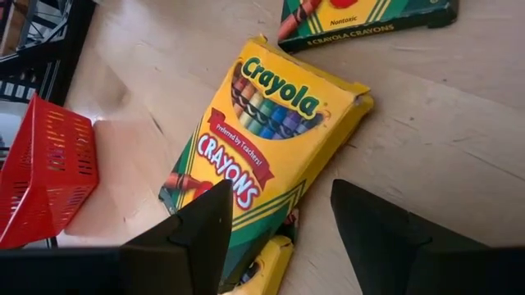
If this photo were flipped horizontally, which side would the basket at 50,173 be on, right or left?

right

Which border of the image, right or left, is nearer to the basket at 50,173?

left

